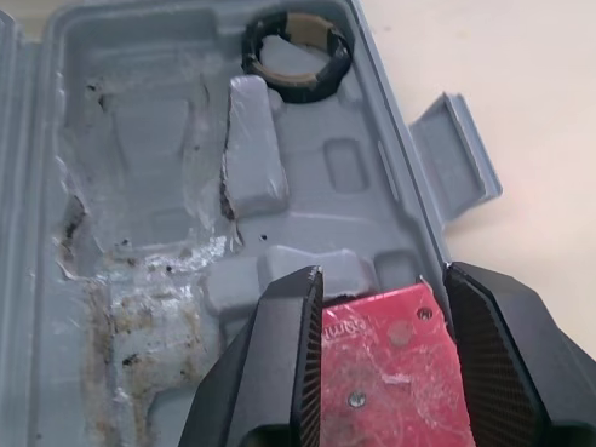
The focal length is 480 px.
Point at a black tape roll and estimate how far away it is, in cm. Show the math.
Position in the image: (299, 28)
Opposite edges: (242, 57), (350, 57)
Size in pixels = 350 - 242 = 108 px
Actual size ≈ 4.2 cm
Depth = focal length × actual size / size in pixels = 480 × 4.2 / 108 = 18.7 cm
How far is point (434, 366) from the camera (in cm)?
12.8
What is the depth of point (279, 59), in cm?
19.1
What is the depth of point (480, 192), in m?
0.147
